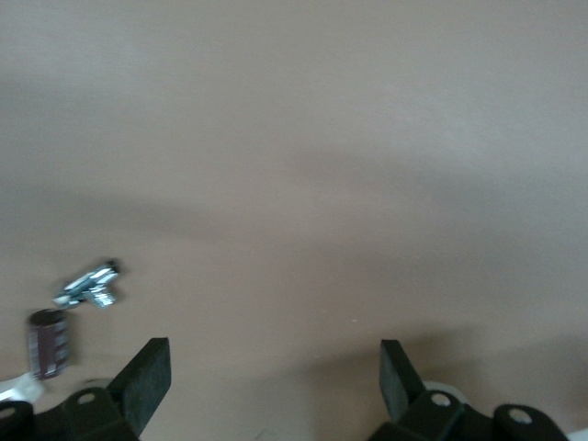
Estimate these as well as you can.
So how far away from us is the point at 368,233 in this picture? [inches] Roughly 14.2 in.
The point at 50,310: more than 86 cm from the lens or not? Nope
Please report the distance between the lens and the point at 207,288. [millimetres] 359 mm or so.
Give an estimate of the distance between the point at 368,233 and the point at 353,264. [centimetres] It comes to 3.6 cm.
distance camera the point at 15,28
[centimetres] It's roughly 27.7 cm from the lens.
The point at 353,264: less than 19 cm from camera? Nope
